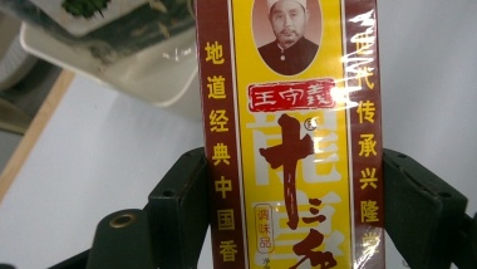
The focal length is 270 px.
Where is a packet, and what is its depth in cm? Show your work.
Pixel: (291, 109)
Edges: (206, 152), (381, 144)
Apparent span = √((381 − 206)² + (152 − 144)²) = 175 px
Actual span ≈ 5.2 cm
Distance = focal length × actual span ÷ apparent span = 270 × 5.2 ÷ 175 = 8.0 cm
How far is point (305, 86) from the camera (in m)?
0.08
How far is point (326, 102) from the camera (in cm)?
8.0
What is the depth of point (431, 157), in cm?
17.1
